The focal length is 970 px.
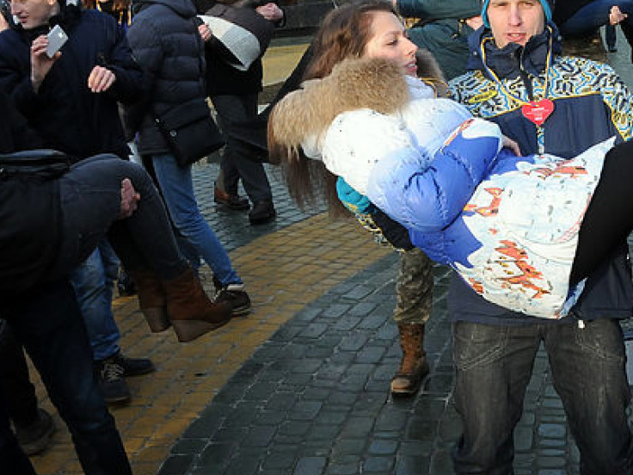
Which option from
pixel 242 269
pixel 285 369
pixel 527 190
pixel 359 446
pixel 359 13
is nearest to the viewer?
pixel 527 190

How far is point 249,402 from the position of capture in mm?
4817

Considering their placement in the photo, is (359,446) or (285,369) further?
(285,369)

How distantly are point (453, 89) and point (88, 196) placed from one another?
1331 millimetres

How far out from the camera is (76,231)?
11.2 ft

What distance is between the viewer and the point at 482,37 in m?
3.12

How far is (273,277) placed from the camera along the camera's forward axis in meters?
6.59

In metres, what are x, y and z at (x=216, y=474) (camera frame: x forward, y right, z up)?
(4.19, -0.42, -1.00)

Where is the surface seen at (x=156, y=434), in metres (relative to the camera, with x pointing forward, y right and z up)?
(4.62, -0.74, -0.91)

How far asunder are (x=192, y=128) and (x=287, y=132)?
10.2 feet

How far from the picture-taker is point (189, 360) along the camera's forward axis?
541 centimetres

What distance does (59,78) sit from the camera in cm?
497

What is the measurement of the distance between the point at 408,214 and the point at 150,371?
10.1 ft

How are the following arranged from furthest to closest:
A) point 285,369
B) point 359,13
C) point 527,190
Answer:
point 285,369 > point 359,13 > point 527,190

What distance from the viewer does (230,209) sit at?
8297 millimetres

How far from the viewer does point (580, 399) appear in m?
2.92

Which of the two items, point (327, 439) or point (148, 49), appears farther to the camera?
point (148, 49)

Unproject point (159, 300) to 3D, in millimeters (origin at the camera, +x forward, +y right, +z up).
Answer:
(3919, -617, -249)

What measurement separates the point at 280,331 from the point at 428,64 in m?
2.82

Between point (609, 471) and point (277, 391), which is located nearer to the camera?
point (609, 471)

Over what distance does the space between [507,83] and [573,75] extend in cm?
20

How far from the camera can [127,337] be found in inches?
231

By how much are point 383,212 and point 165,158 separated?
3255 millimetres
